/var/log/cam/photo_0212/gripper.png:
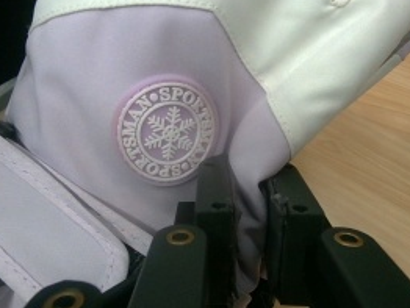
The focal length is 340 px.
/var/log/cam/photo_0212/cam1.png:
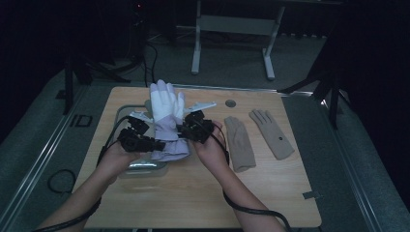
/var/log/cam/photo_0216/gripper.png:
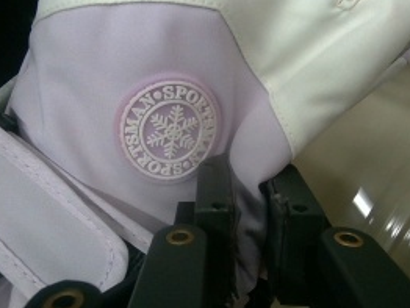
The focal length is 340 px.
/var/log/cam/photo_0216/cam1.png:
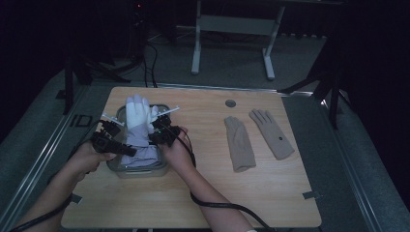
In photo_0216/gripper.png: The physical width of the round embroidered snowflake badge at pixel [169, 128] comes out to 2.5 cm.
